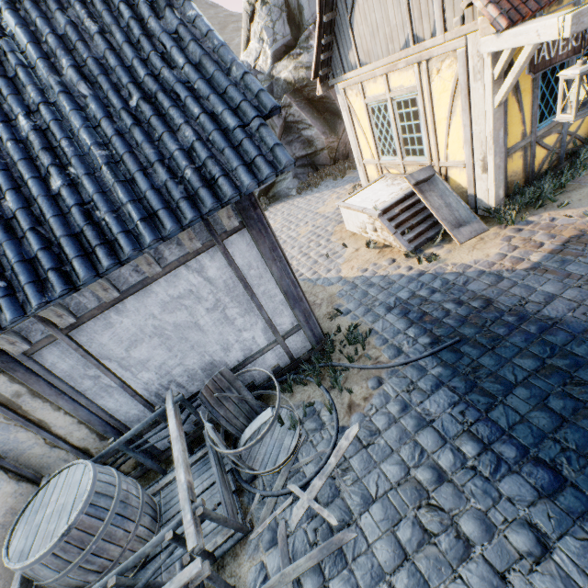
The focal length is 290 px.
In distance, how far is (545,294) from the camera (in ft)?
13.1

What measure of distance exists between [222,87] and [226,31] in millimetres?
102856

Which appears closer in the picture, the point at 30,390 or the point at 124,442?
the point at 30,390

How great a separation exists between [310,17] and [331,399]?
1301 cm

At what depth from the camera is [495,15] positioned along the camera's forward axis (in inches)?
150

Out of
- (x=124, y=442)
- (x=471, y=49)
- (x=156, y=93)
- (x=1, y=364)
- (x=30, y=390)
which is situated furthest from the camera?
(x=471, y=49)

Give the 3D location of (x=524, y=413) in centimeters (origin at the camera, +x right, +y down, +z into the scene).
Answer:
(239, 124, 305)

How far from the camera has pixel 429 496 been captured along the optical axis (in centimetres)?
285

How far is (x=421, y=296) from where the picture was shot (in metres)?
4.89

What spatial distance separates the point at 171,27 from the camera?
2762mm

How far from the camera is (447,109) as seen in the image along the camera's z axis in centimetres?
527

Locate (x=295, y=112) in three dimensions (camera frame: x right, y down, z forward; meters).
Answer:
(0.05, -7.02, 11.38)

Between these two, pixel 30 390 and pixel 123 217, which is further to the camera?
pixel 30 390

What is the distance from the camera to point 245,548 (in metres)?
3.13

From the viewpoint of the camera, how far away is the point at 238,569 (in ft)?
9.90

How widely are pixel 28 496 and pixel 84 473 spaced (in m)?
1.02

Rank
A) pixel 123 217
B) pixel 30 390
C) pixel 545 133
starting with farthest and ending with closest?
pixel 545 133 > pixel 30 390 > pixel 123 217

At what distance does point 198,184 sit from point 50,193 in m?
1.22

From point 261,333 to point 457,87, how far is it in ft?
17.1

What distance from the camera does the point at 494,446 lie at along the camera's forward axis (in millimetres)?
2938

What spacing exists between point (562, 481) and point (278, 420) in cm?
291

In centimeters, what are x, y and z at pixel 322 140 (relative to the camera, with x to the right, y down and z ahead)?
(111, -608, 1161)

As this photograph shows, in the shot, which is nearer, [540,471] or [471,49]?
[540,471]
